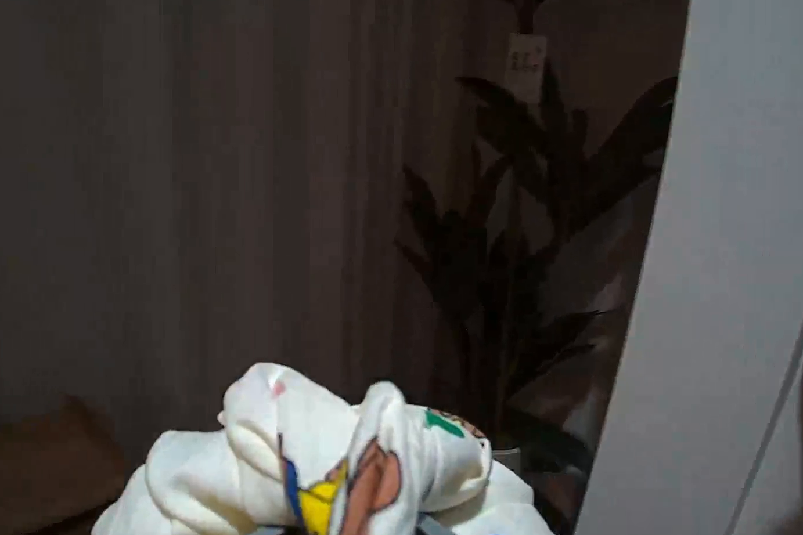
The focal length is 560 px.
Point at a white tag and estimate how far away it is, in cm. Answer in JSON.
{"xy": [527, 46], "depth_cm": 102.9}
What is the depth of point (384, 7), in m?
1.13
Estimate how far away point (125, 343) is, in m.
0.98
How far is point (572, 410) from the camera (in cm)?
153.2
